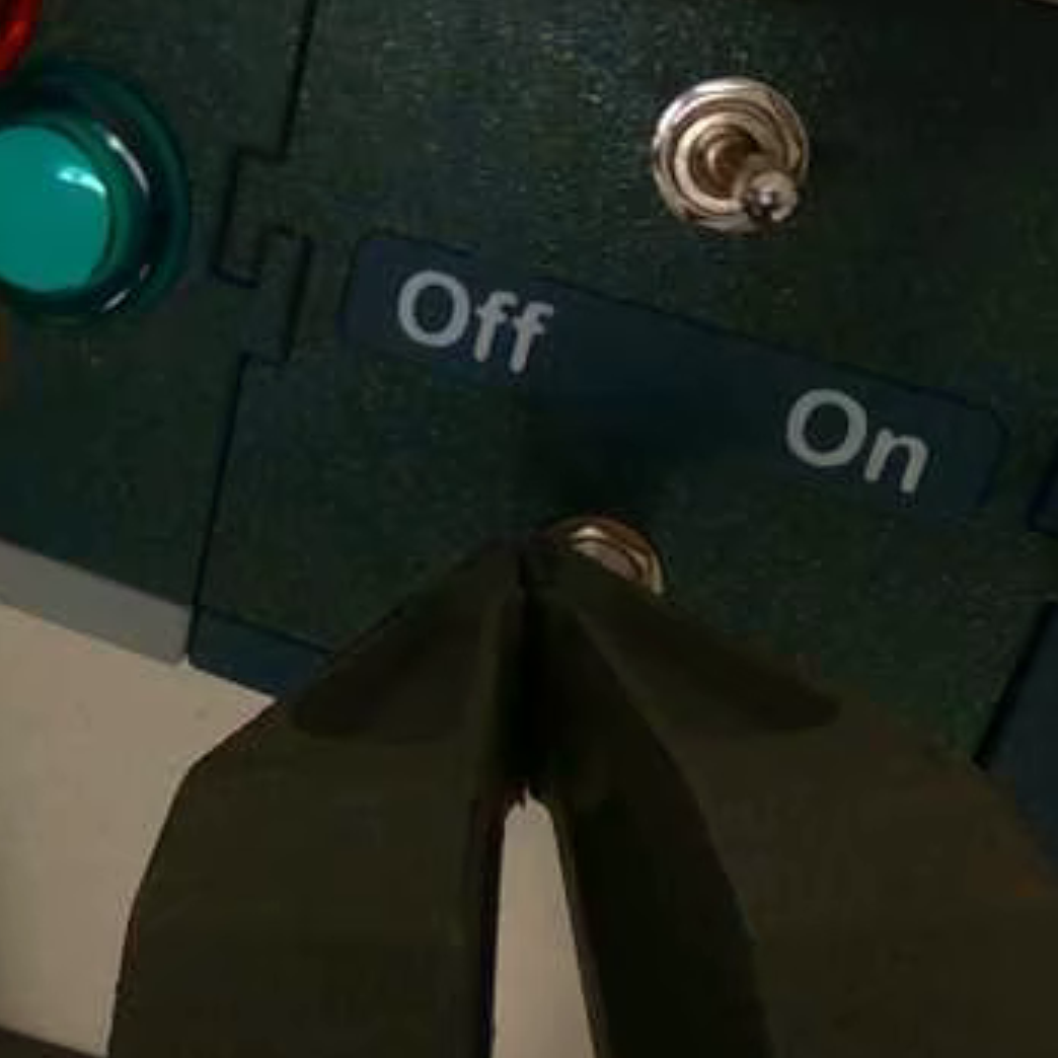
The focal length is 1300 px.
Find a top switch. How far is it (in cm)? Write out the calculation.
Pixel: (725, 159)
Edge pixels: (652, 155), (807, 155)
Span in the image = 807 - 652 = 155 px
Actual span ≈ 1.7 cm
Depth = focal length · actual span / span in the image = 1300 · 1.7 / 155 = 14.3 cm
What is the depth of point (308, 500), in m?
0.167
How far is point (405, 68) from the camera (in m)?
0.150
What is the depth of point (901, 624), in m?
0.151
